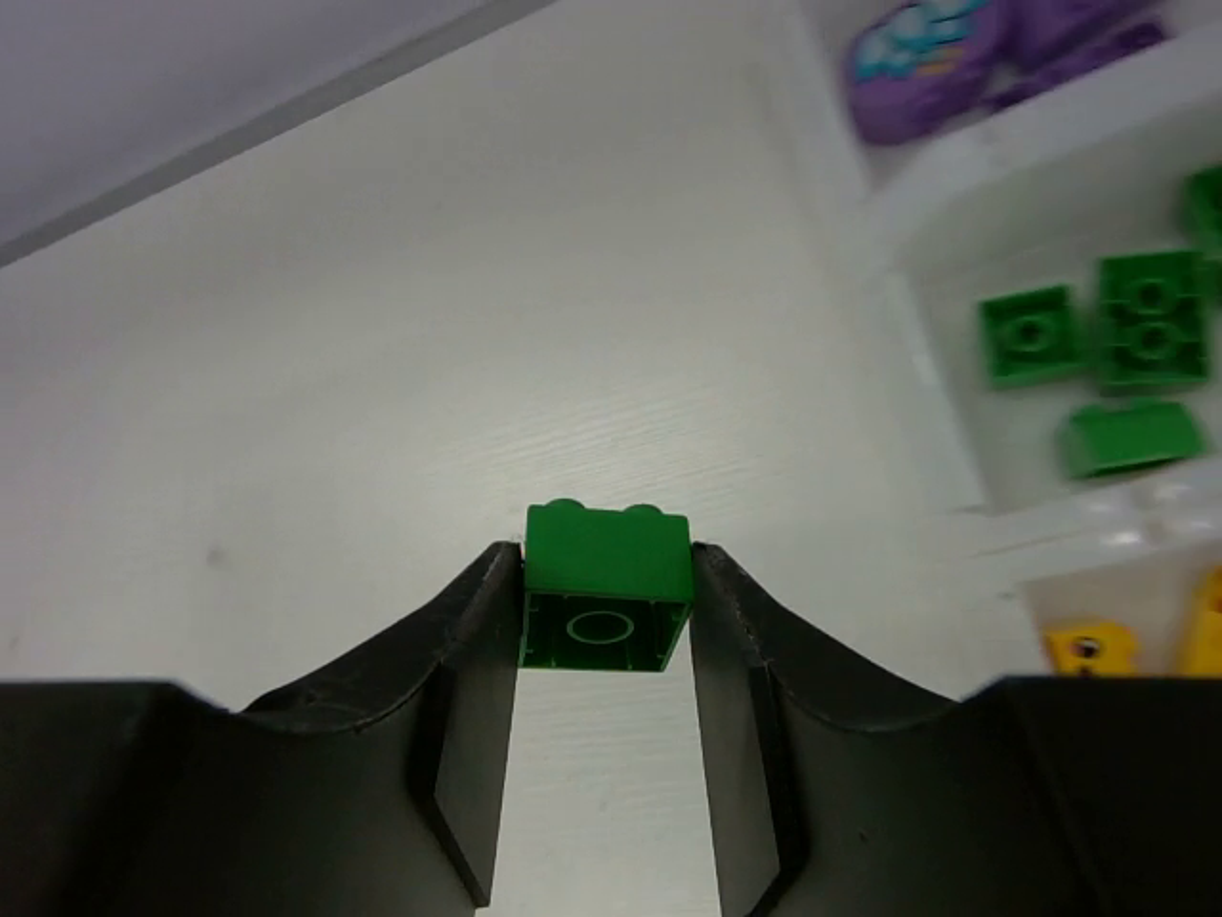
<question>So how far away from us is the lego near (608, 574) in this picture? Measure in mm. Just the number.</question>
<answer>136</answer>
<question>So how far away from us is the green brick near (1156, 297) in this picture? Measure in mm. Just the number.</question>
<answer>259</answer>
<question>What's your best estimate of how long the green brick near (1156, 297) is? Measure in mm. Just the number.</question>
<answer>49</answer>
